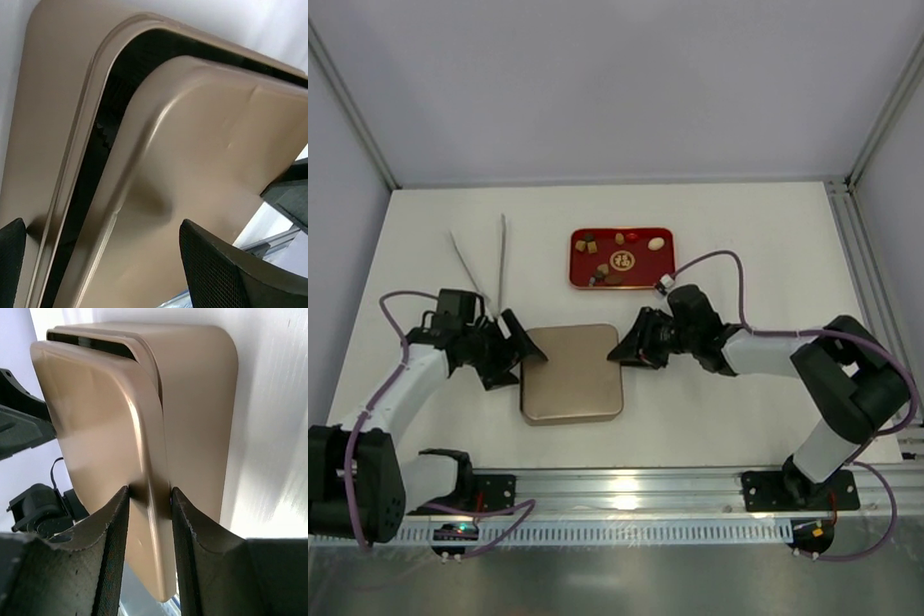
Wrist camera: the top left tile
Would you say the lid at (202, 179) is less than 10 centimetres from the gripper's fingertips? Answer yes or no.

Yes.

